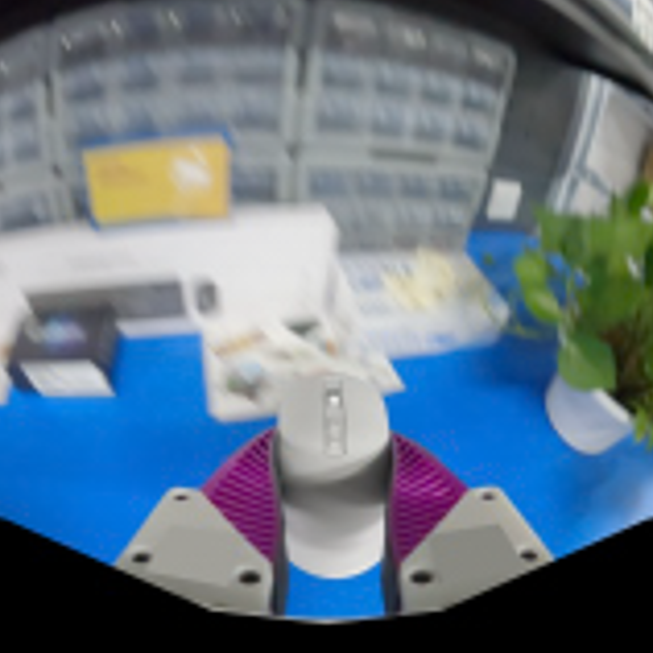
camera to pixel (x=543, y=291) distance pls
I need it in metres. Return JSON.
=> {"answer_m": 0.268}
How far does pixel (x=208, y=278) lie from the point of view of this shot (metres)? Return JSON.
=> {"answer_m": 0.384}
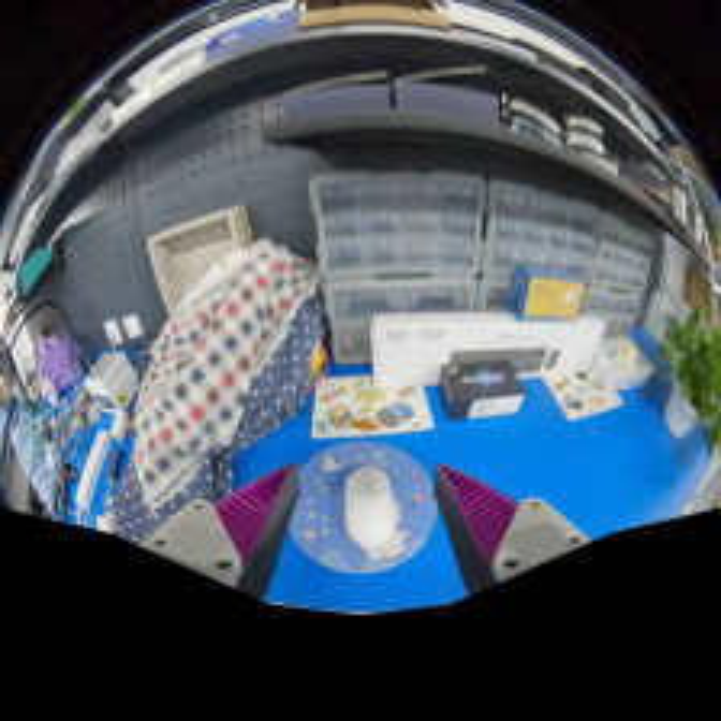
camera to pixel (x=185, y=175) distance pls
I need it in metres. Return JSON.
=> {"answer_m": 0.455}
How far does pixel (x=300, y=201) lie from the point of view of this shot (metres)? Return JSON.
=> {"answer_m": 0.529}
